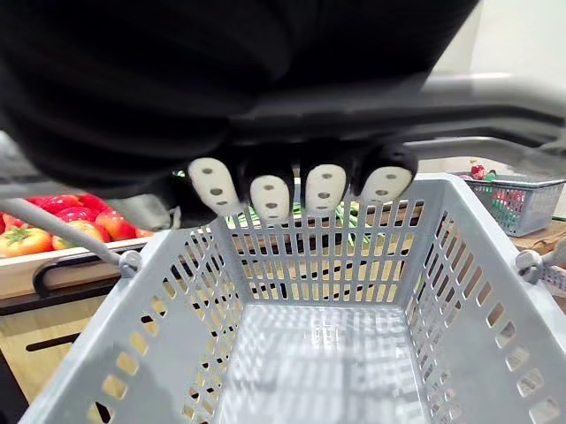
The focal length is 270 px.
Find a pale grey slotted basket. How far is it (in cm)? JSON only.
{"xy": [393, 314], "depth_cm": 34.6}
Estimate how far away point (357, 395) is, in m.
0.281
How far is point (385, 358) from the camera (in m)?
0.304
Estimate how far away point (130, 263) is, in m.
0.180
